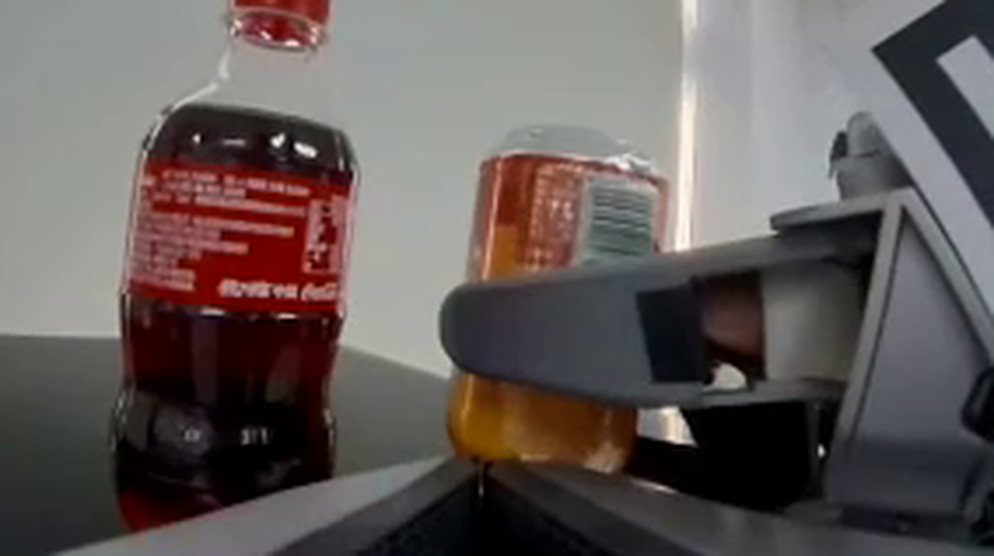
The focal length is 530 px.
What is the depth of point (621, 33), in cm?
130.1
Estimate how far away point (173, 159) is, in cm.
11.4
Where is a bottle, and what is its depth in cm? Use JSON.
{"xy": [246, 180], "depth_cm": 11.6}
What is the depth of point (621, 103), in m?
1.296
